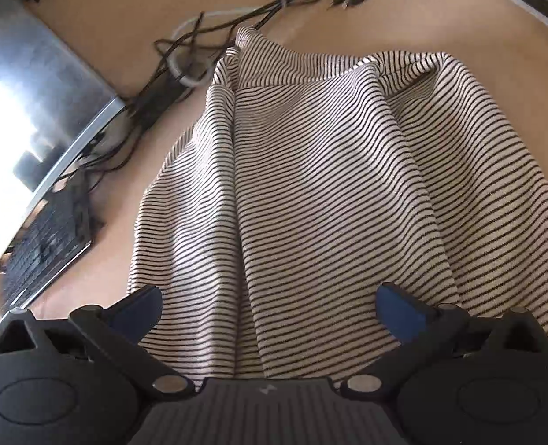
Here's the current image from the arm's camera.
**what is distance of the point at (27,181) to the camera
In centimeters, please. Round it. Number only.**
40

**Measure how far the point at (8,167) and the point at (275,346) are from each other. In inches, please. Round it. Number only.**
19

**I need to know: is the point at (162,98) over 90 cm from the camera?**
no

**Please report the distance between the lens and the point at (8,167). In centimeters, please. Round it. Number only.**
37

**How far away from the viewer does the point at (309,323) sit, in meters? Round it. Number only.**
0.14

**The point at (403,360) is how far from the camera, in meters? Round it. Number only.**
0.06

